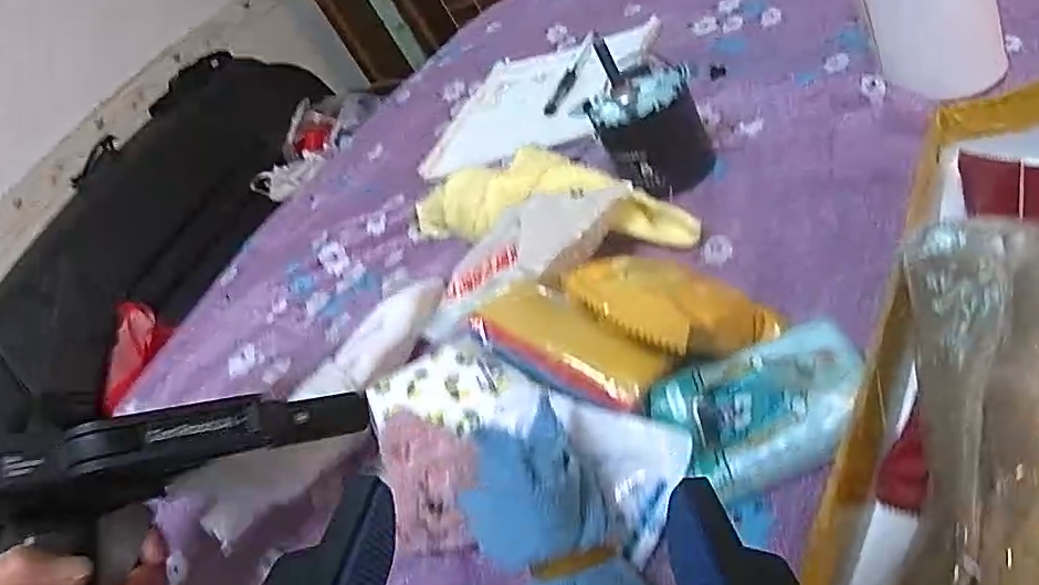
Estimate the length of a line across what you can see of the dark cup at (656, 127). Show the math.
Actual span ≈ 5.7 cm
Endpoints: (603, 146), (699, 112)
Apparent span = √((699 − 603)² + (146 − 112)²) = 102 px
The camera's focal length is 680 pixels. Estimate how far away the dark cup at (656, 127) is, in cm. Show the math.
Distance = focal length × actual span / apparent span = 680 × 5.7 / 102 = 38.0 cm
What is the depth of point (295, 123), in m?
1.442
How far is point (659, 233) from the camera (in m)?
0.332
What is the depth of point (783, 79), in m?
0.392
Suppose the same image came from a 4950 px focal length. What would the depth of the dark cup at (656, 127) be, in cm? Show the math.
Distance = focal length × actual span / apparent span = 4950 × 5.7 / 102 = 276.6 cm
